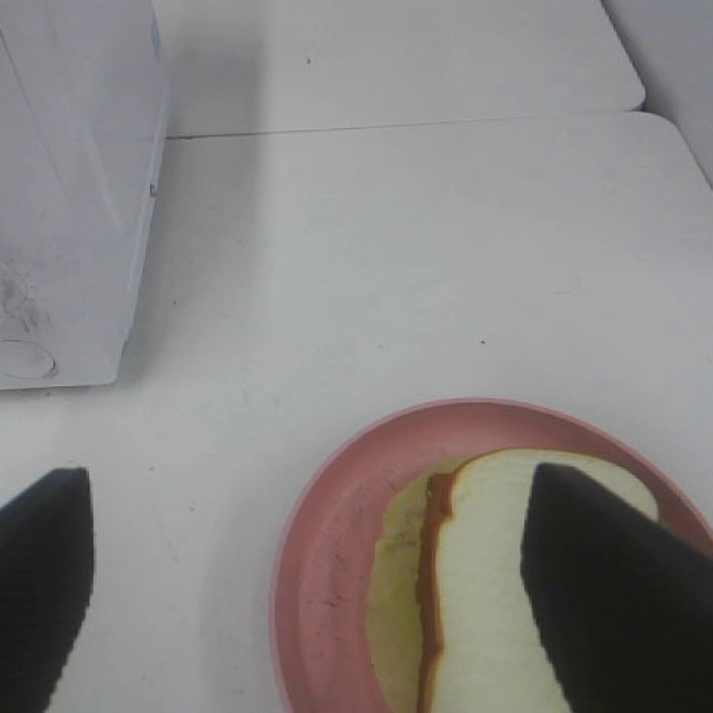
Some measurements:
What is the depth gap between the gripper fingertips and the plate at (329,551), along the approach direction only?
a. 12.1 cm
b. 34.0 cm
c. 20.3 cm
c
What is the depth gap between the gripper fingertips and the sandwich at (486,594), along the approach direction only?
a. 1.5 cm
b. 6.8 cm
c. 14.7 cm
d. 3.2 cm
c
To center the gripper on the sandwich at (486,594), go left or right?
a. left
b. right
b
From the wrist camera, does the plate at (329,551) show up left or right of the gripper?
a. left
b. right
b
